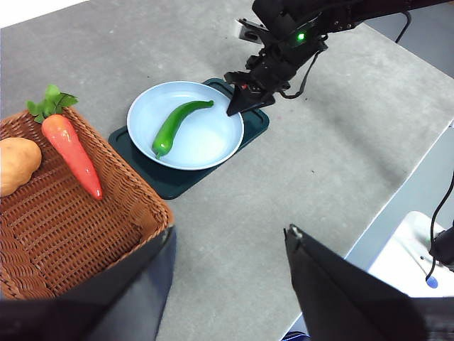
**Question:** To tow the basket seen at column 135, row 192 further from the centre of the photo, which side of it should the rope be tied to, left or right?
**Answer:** Left.

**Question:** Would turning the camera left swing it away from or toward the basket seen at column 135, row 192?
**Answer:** Toward.

